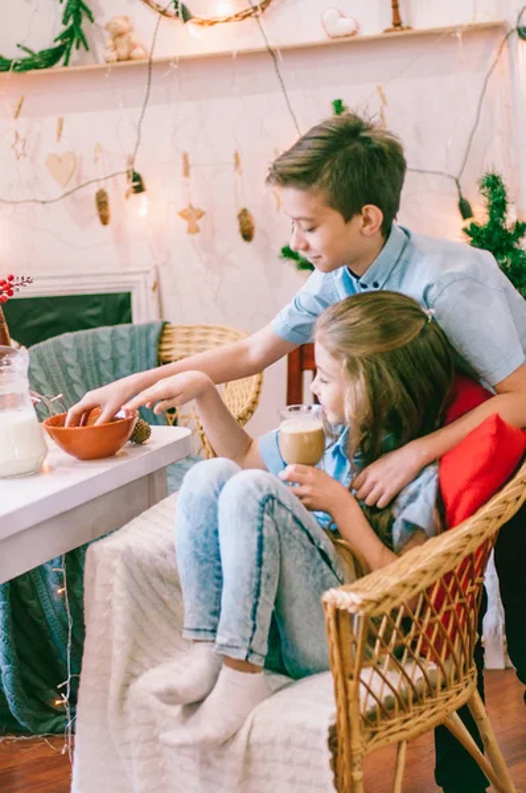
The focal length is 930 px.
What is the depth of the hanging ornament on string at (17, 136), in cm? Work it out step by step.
Edges: (19, 98), (18, 160)
Physical size ≈ 23.3 cm
Apparent size = sqrt((19 - 18)^2 + (160 - 98)^2) = 62 px
Depth = focal length * physical size / apparent size = 930 * 23.3 / 62 = 349.5 cm
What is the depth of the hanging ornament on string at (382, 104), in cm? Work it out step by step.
Edges: (381, 86), (384, 127)
Physical size ≈ 14.3 cm
Apparent size = sqrt((384 - 381)^2 + (127 - 86)^2) = 41 px
Depth = focal length * physical size / apparent size = 930 * 14.3 / 41 = 324.4 cm
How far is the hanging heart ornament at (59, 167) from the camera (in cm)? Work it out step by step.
Edges: (64, 151), (64, 187)
Physical size ≈ 13.3 cm
Apparent size = 187 - 151 = 36 px
Depth = focal length * physical size / apparent size = 930 * 13.3 / 36 = 343.6 cm
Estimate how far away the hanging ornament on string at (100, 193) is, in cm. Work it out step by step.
Edges: (100, 145), (103, 225)
Physical size ≈ 29.6 cm
Apparent size = sqrt((103 - 100)^2 + (225 - 145)^2) = 80 px
Depth = focal length * physical size / apparent size = 930 * 29.6 / 80 = 344.1 cm
